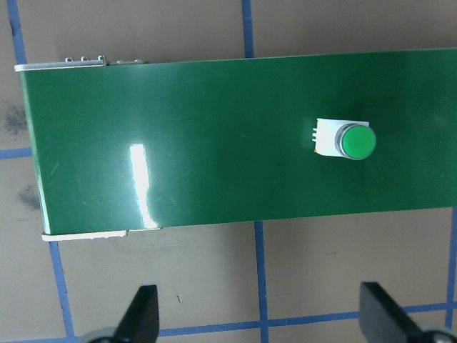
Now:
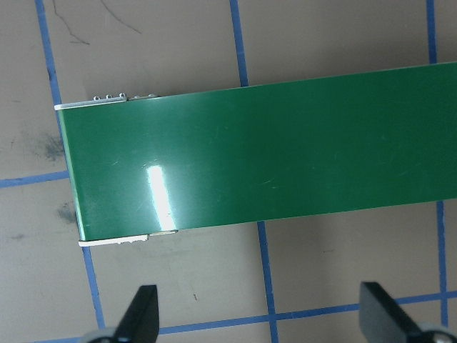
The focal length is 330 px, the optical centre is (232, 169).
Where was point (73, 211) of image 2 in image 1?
[37, 197]
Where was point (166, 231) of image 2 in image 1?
[149, 228]
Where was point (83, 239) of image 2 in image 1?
[49, 233]
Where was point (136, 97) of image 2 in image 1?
[118, 62]
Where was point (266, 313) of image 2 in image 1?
[258, 319]
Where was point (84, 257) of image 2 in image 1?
[50, 250]
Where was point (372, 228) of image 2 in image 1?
[381, 230]
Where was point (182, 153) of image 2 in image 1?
[172, 135]
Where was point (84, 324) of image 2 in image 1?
[49, 324]
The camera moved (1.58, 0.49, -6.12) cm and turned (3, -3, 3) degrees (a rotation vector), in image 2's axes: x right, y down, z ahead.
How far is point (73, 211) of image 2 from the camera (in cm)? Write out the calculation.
Same point in image 1: (37, 197)
Lens distortion: small
With the camera's turn undone = (37, 197) rotated by (-3, 3, -3) degrees = (61, 223)
Shift in x = 61 - 73 = -12 px
Pixels from centre = 61 - 232 = -171 px
Depth = (focal length * move right - pixels from centre * move ahead) / shift = (330 * 1.58 - (-171) * (-6.12)) / (-12) = (521.4 - 1046.52) / (-12) = -525.12 / (-12) = 43.8 cm
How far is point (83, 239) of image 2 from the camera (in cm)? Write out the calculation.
Same point in image 1: (49, 233)
Lens distortion: small
With the camera's turn undone = (49, 233) rotated by (-3, 3, -3) degrees = (73, 258)
Shift in y = 258 - 239 = 19 px
Pixels from centre = 258 - 169 = 89 px
Depth = (focal length * move down - pixels from centre * move ahead) / shift = (330 * 0.49 - 89 * (-6.12)) / 19 = (161.7 - (-544.68)) / 19 = 706.38 / 19 = 37.2 cm
